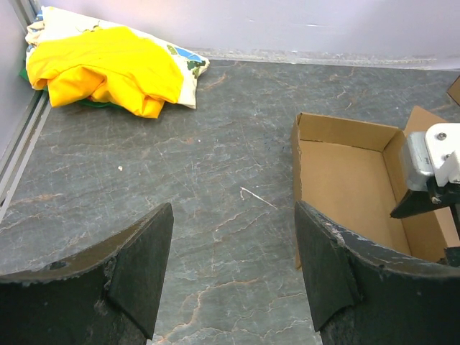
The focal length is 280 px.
Input: gripper to the paper box at pixel (345,180): go left or go right?
Output: Right
Input: How much reach is still needed along the approach axis to get level with the paper box at pixel (345,180), in inches?
Output: About 8.7 inches
